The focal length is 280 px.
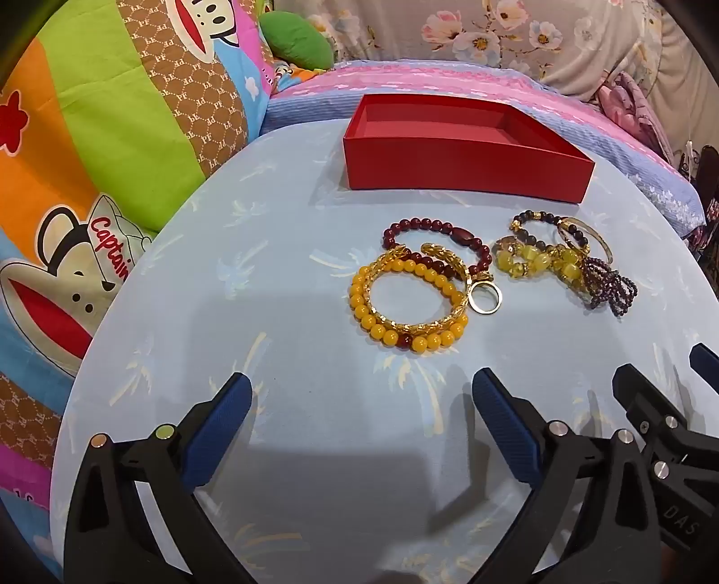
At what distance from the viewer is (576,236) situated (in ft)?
0.577

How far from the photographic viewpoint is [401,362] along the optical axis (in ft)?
0.426

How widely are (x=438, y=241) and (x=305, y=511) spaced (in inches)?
6.94

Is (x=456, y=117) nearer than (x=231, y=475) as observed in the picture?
No

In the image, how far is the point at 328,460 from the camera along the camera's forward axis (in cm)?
10.2

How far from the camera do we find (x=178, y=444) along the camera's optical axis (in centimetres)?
6.0

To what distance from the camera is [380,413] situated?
0.375 ft

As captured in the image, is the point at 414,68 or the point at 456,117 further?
the point at 414,68

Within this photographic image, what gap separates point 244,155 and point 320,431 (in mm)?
372

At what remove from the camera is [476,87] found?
0.512 metres

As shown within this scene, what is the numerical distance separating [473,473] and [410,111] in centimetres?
44.9

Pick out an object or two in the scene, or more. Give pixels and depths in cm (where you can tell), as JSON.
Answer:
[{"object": "light blue palm-print cloth", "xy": [279, 314], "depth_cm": 15.3}, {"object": "gold chain bangle", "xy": [373, 274]}, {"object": "empty red box", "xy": [463, 168], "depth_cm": 20.5}, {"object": "dark purple bead strand", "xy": [609, 287]}, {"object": "dark red bead bracelet", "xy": [434, 227]}, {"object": "yellow bead bracelet", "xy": [407, 339]}]

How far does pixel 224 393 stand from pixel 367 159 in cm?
19.7

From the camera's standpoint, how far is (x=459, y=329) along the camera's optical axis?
0.436 ft

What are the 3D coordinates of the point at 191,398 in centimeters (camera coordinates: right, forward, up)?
(-9.0, 12.0, -5.7)

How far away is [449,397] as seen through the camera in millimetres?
116

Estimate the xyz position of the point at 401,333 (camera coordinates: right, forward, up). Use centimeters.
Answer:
(2.1, 13.5, -2.0)

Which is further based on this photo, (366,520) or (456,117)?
(456,117)
